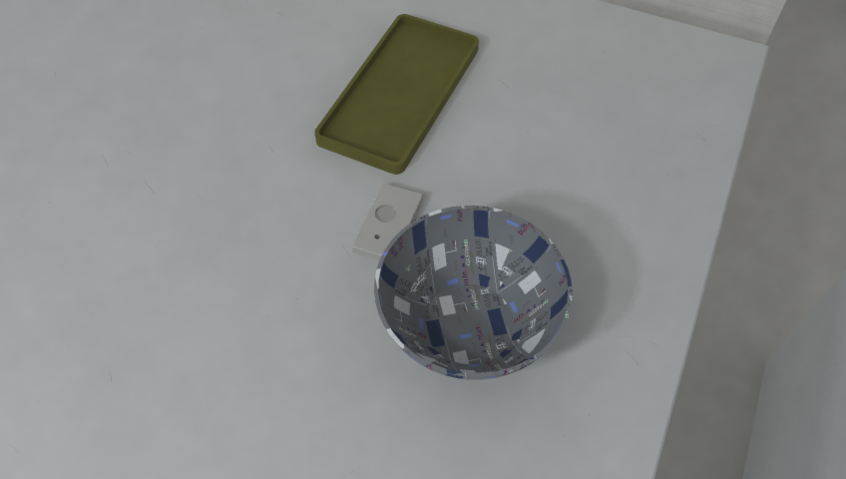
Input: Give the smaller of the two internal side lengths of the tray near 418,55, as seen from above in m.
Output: around 0.09 meters
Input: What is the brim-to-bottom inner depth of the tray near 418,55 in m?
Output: around 0.01 meters
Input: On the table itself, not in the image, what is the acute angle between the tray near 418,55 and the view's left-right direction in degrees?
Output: around 65 deg
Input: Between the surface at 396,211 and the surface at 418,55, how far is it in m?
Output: around 0.21 meters
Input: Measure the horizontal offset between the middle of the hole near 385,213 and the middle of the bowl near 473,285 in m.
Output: around 0.13 meters
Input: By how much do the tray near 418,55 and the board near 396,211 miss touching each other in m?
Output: around 0.02 meters
